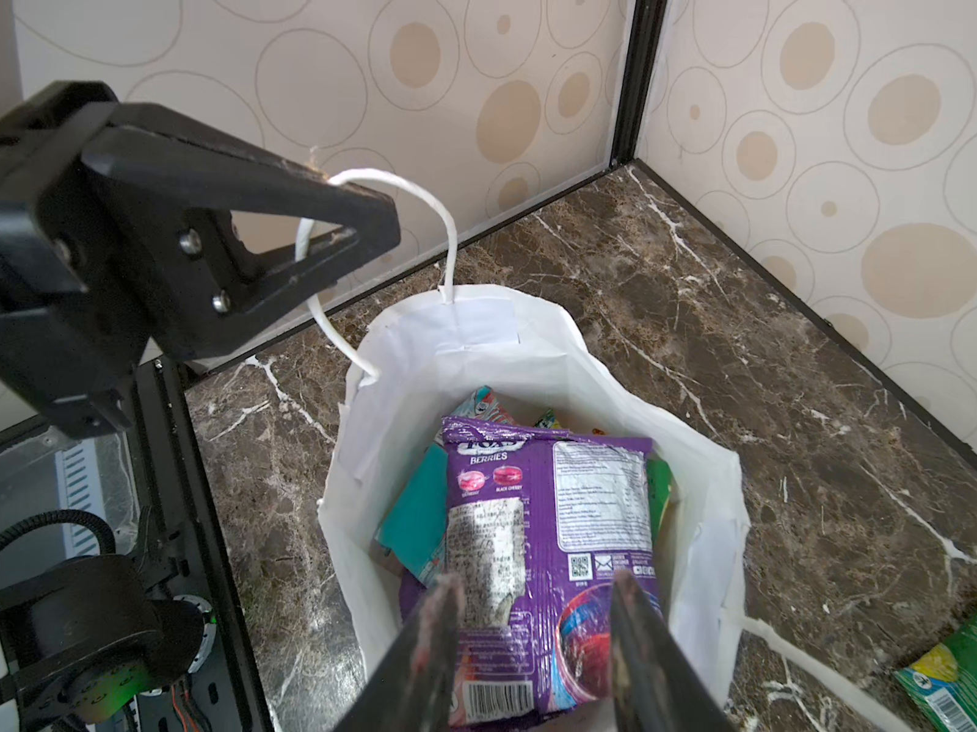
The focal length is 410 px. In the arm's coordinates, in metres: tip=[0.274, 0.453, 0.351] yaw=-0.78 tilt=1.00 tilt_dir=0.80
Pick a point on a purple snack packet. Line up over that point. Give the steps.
Purple snack packet: pixel (547, 491)
Where the gripper would land: (531, 610)
Error right in the picture ≈ 0.009 m
Error up in the picture ≈ 0.056 m
Picture right, in the arm's axes = (cos(yaw), sin(yaw)) = (cos(-0.78), sin(-0.78)) = (0.711, -0.703)
Picture up, in the arm's axes = (-sin(yaw), cos(yaw)) = (0.703, 0.711)
Move = error right × picture right + error up × picture up = 0.009 × (0.711, -0.703) + 0.056 × (0.703, 0.711) = (0.046, 0.033) m
Goal = tip + move = (0.274, 0.453) + (0.046, 0.033) = (0.320, 0.486) m
Length of the move = √(0.046² + 0.033²) = 0.057 m
Already lined up (within 0.02 m)? 0.057 ≥ 0.02, so no
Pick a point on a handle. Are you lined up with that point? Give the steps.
Handle: pixel (344, 344)
Where the gripper would land: (531, 610)
Error right in the picture ≈ -0.084 m
Error up in the picture ≈ 0.097 m
Picture right, in the arm's axes = (cos(yaw), sin(yaw)) = (cos(-0.78), sin(-0.78)) = (0.711, -0.703)
Picture up, in the arm's axes = (-sin(yaw), cos(yaw)) = (0.703, 0.711)
Move = error right × picture right + error up × picture up = -0.084 × (0.711, -0.703) + 0.097 × (0.703, 0.711) = (0.008, 0.128) m
Goal = tip + move = (0.274, 0.453) + (0.008, 0.128) = (0.282, 0.581) m
Length of the move = √(0.008² + 0.128²) = 0.128 m
Lined up (within 0.02 m)? 0.128 ≥ 0.02, so no
